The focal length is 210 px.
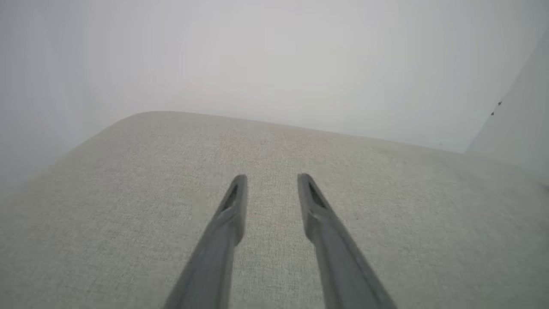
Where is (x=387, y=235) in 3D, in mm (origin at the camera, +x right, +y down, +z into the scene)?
(133, 106, 245)

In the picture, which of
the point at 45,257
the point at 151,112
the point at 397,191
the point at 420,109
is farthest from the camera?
the point at 420,109

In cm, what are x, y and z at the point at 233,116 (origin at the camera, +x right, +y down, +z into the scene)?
(-12.7, -9.2, 68.0)

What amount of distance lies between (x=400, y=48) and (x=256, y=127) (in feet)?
1.505

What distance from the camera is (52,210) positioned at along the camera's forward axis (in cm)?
23.3

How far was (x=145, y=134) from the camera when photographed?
39.7 cm

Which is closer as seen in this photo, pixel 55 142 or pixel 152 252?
pixel 152 252

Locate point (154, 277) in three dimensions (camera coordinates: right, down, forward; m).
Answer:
(-0.105, 0.117, 0.183)

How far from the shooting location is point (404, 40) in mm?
564

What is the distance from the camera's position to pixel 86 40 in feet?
1.899

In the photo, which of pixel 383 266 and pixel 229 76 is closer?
pixel 383 266

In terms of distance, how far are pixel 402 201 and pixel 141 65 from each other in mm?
714

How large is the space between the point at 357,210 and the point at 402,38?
52.4cm

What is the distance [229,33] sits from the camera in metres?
0.560

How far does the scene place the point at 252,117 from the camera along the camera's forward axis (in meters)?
0.680

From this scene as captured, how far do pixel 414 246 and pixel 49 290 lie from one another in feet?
1.166

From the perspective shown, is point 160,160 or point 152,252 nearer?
point 152,252

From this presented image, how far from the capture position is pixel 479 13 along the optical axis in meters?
0.525

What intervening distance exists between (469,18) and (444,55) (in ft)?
0.327

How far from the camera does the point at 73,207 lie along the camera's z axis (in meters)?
0.238

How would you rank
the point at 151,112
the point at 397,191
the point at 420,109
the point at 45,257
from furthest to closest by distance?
the point at 420,109
the point at 151,112
the point at 397,191
the point at 45,257

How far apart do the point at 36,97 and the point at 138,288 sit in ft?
2.625

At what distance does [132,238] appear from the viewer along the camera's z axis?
211 millimetres
